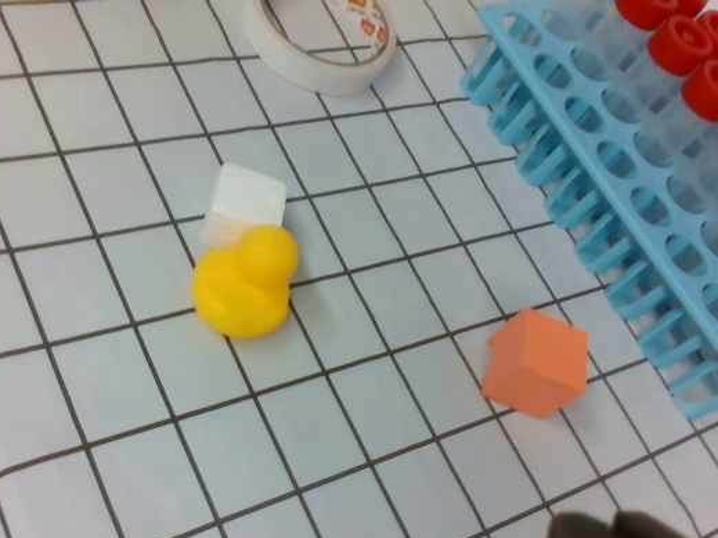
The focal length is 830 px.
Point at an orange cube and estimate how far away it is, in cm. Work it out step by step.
Location: (537, 363)
Opposite edges: (489, 344), (585, 385)
Size in pixels = √((585 - 489)² + (385 - 344)²) = 104 px
True size ≈ 5.3 cm
Depth = focal length × true size / size in pixels = 830 × 5.3 / 104 = 42.3 cm
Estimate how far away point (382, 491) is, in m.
0.385
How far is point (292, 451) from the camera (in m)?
0.378
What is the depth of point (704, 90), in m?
0.432
